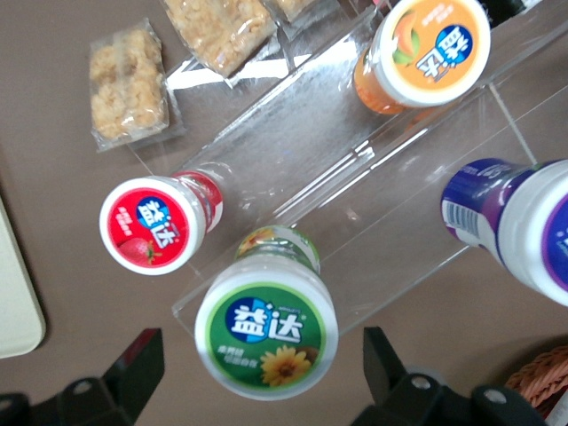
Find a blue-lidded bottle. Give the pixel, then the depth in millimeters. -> <524, 221>, 124 millimeters
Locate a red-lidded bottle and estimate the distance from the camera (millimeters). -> <153, 223>, 184 millimeters
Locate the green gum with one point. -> <267, 326>
